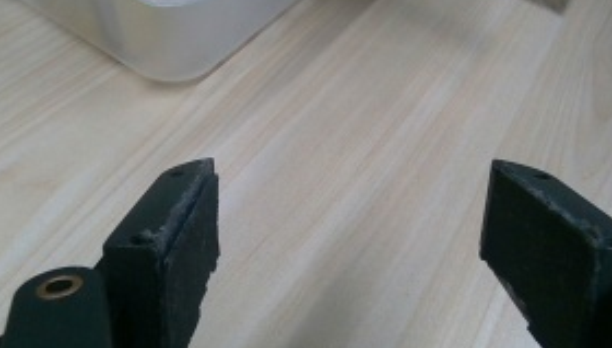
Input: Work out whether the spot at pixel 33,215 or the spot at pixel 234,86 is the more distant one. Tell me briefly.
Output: That would be the spot at pixel 234,86.
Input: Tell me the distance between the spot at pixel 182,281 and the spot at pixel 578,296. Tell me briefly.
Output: Roughly 6.1 cm.
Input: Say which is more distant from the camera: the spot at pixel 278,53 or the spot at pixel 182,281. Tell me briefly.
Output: Looks like the spot at pixel 278,53.
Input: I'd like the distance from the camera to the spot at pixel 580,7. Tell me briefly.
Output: 28.1 cm.
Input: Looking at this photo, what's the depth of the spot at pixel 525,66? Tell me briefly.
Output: Close to 24.5 cm.
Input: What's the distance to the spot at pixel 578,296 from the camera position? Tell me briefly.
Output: Its depth is about 7.0 cm.
